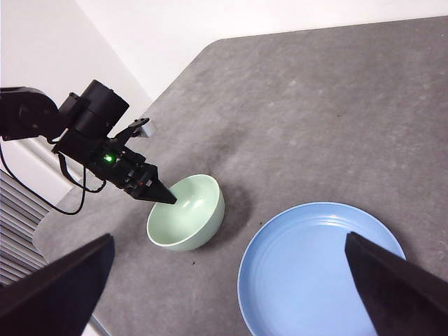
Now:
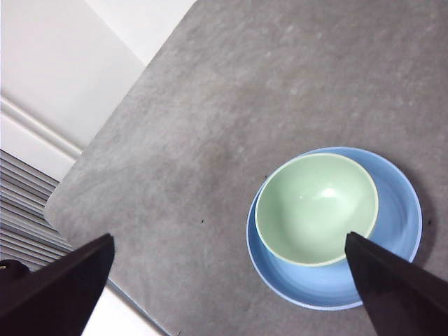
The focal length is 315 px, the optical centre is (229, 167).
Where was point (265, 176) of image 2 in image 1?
[260, 223]
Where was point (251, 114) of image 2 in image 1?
[251, 160]
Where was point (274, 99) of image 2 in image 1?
[274, 147]
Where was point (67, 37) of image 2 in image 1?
[79, 66]
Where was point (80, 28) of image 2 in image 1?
[93, 58]
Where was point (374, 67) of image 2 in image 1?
[370, 128]
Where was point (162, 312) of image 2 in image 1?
out of view
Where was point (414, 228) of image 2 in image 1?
hidden
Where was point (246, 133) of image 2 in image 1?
[245, 178]
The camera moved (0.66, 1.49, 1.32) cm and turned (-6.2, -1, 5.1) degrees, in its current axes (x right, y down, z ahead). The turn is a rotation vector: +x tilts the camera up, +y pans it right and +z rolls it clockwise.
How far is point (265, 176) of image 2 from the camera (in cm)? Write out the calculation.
Same point in image 1: (260, 223)
Lens distortion: small
Corrected for the turn = (260, 223) rotated by (6.2, 1, -5.1) degrees = (268, 185)
Parallax in y = 185 − 176 = 9 px, too small to triangulate
Depth ≈ 47.6 cm
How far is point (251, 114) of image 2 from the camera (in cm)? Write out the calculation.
Same point in image 1: (251, 160)
Lens distortion: small
Corrected for the turn = (251, 160) rotated by (6.2, 1, -5.1) degrees = (255, 123)
Parallax in y = 123 − 114 = 9 px, too small to triangulate
Depth ≈ 56.4 cm
